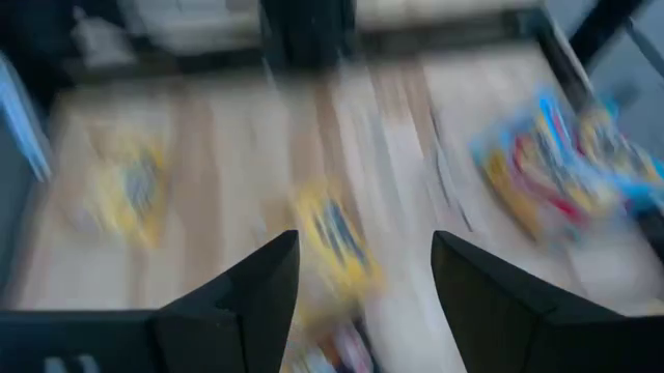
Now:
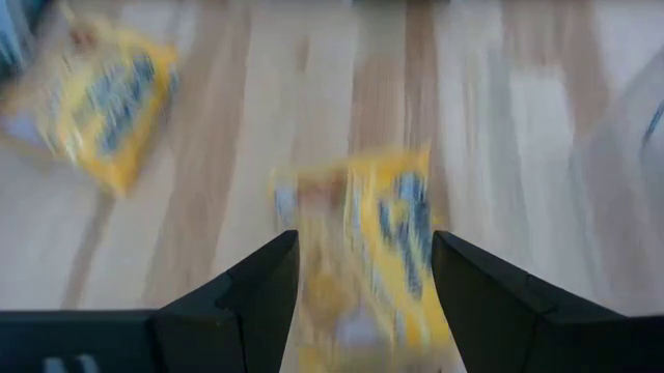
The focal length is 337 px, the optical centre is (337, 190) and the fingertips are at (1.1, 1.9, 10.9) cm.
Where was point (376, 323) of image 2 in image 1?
[324, 285]
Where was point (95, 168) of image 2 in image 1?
[133, 236]
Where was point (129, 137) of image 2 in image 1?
[150, 210]
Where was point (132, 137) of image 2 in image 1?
[152, 210]
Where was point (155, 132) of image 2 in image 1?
[164, 203]
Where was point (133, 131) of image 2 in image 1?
[152, 205]
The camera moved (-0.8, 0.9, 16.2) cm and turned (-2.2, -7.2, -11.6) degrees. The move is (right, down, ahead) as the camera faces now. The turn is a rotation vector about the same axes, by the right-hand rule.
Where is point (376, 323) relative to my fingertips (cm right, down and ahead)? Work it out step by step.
Match in image 1: (324, 285)
Lens distortion: small
Corrected for the turn = (324, 285) rotated by (2.2, 7.2, 11.6) degrees = (349, 271)
Parallax in y = 271 - 323 = -52 px
Pixels from centre = 271 - 190 = 81 px
Depth = (focal length · move down - pixels from centre · move ahead) / parallax = (337 · 0.9 - 81 · 16.2) / (-52) = (303.3 - 1312.2) / (-52) = -1008.9 / (-52) = 19.4 cm
Right of the camera = (x - centre x) · depth / focal length = (376 - 337) · 19.4 / 337 = 2.2 cm
Down from the camera = (y - centre y) · depth / focal length = (323 - 190) · 19.4 / 337 = 7.7 cm
Offset = (right, down, depth) - fingertips = (2.2, 7.7, 19.4) - (1.1, 1.9, 10.9) = (1.1, 5.8, 8.5) cm
Would the fingertips close on that exact spot? no
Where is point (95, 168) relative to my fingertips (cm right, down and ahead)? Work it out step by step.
Match in image 1: (133, 236)
Lens distortion: small
Corrected for the turn = (133, 236) rotated by (2.2, 7.2, 11.6) degrees = (184, 185)
Parallax in x = 184 - 95 = 89 px
Pixels from centre = 184 - 337 = -153 px
Depth = (focal length · move right - pixels from centre · move ahead) / parallax = (337 · (-0.8) - (-153) · 16.2) / 89 = (-269.6 - (-2478.6)) / 89 = 2209 / 89 = 24.8 cm
Right of the camera ≈ -18.0 cm
Down from the camera ≈ -1.6 cm
Offset = (right, down, depth) - fingertips = (-18.0, -1.6, 24.8) - (1.1, 1.9, 10.9) = (-19.1, -3.5, 13.9) cm
Would the fingertips close on that exact spot? no
